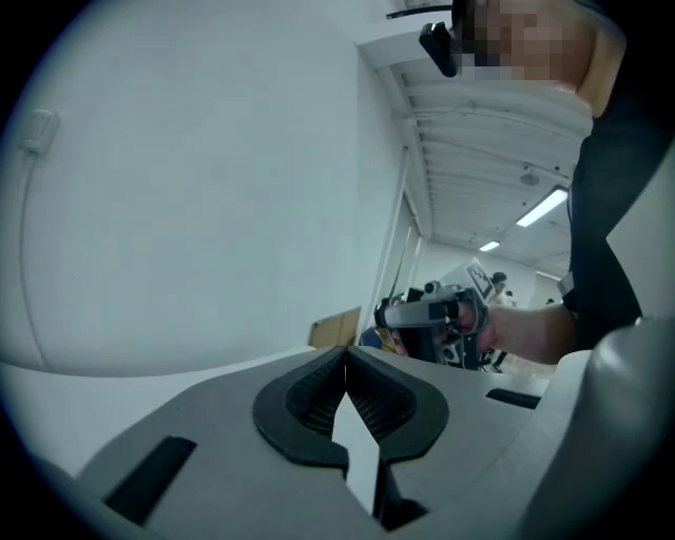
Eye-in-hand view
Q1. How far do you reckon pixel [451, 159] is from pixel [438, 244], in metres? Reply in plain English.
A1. Roughly 3.21 m in a straight line.

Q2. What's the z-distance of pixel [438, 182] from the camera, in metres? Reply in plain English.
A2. It's about 2.07 m away.

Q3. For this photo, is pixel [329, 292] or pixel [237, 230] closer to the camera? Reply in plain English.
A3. Pixel [237, 230] is nearer the lens.

